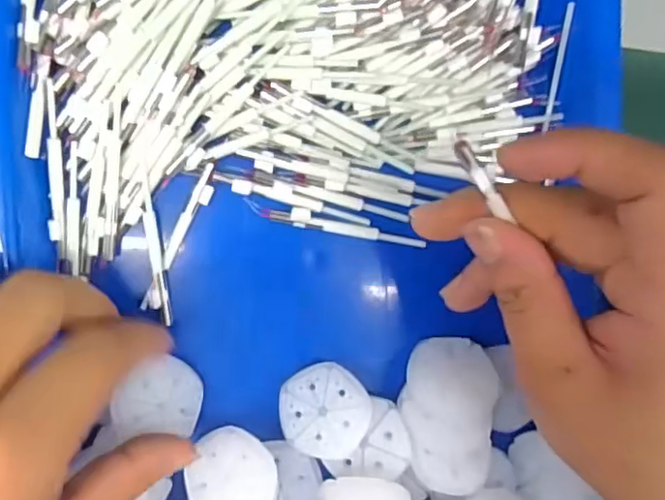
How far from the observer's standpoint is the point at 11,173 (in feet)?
0.721

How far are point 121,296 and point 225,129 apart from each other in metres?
0.080

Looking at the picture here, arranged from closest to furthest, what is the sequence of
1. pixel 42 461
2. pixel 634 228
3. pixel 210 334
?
pixel 42 461 < pixel 634 228 < pixel 210 334

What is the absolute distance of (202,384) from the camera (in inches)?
10.09

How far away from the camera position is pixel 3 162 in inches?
8.54

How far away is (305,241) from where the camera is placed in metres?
0.265

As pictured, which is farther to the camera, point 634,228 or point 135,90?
point 135,90

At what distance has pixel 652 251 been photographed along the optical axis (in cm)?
18.6

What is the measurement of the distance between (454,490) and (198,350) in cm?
12.3

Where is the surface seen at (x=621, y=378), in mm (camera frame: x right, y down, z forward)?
(90, 40, 199)

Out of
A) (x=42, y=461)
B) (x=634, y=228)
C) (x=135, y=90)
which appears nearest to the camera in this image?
(x=42, y=461)

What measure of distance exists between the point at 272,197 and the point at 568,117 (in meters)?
0.133

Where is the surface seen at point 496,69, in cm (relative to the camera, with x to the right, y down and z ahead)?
(6.8, -7.6, 26.3)

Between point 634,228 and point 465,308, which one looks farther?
point 465,308

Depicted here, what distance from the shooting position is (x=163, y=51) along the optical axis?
9.15 inches

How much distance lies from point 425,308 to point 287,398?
71 mm

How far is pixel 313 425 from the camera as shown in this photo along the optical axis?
0.843 ft

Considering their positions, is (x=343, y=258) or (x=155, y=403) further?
(x=343, y=258)

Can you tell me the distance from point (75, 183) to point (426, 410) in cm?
17.0

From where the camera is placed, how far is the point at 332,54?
252 mm

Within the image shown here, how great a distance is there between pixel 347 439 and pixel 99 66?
177 mm

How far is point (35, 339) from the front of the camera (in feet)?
0.614

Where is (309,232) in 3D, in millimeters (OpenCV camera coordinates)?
(-11, -8, 265)
